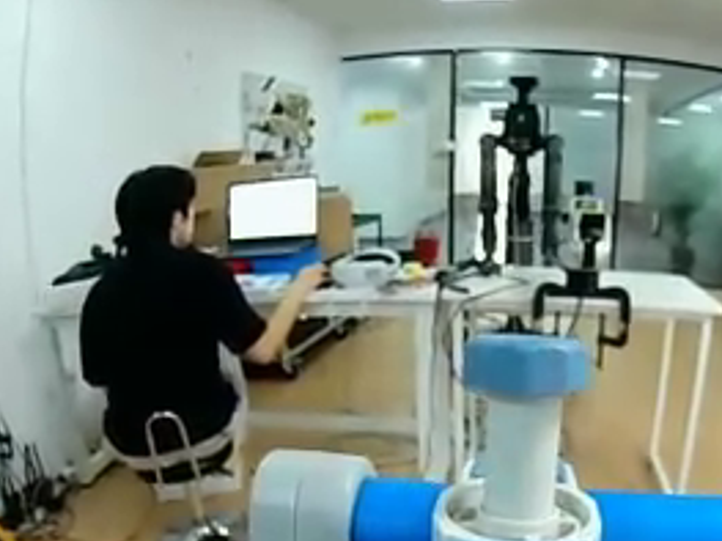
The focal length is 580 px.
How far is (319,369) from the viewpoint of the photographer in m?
3.250

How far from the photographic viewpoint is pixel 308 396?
2884mm

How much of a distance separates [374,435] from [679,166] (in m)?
4.276

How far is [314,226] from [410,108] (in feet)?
13.246

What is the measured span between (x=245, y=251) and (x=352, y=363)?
4.979ft

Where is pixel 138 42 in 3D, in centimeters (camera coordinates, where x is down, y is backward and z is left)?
(-132.9, -293.6, 127.6)

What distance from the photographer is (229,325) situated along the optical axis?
4.924 ft

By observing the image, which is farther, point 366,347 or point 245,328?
point 366,347

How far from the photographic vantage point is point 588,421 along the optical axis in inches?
92.12

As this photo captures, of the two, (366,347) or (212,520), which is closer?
(212,520)

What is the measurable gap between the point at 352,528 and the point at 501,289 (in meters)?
1.566

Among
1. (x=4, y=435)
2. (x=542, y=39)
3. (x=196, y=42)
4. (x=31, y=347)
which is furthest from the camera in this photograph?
(x=542, y=39)

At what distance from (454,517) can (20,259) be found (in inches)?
103.91

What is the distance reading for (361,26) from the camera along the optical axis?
5.486 meters

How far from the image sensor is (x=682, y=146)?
4942mm

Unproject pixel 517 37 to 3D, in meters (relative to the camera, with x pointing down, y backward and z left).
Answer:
(-2.342, -5.247, -1.336)

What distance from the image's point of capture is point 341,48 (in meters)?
5.764

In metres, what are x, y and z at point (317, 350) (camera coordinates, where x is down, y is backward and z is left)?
(0.485, -3.624, 0.274)

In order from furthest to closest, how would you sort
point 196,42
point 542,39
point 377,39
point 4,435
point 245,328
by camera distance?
point 377,39 > point 542,39 > point 196,42 > point 4,435 > point 245,328

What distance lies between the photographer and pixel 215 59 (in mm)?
3700

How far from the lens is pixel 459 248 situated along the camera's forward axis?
5734 mm

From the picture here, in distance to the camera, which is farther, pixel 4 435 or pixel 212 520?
pixel 4 435

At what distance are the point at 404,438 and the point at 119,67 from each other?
241.7 centimetres
